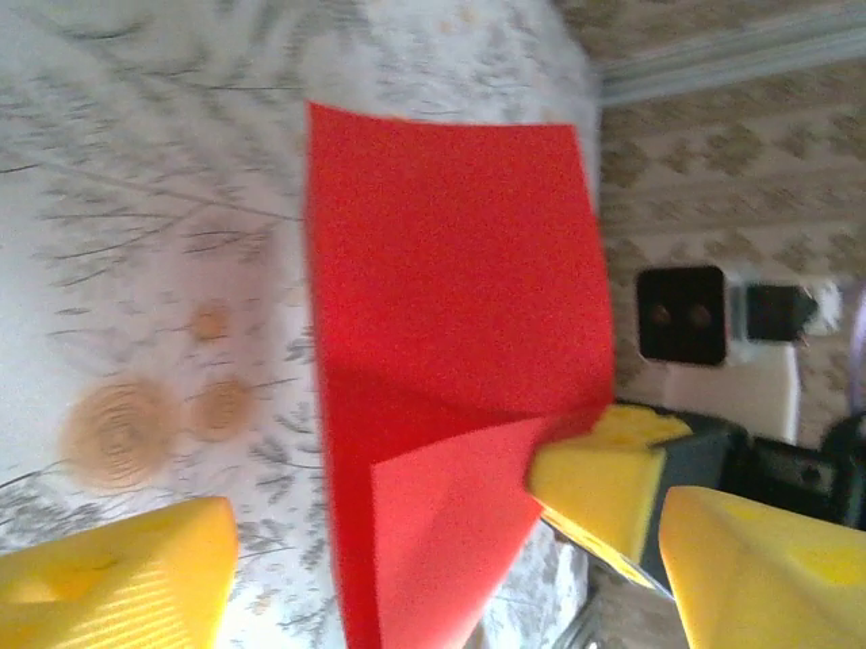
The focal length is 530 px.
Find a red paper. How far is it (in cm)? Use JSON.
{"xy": [462, 307], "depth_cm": 15.7}
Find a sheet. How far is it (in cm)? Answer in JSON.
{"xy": [154, 122], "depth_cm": 20.2}
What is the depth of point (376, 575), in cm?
13.1
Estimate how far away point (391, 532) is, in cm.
13.3
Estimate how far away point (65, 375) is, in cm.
17.7
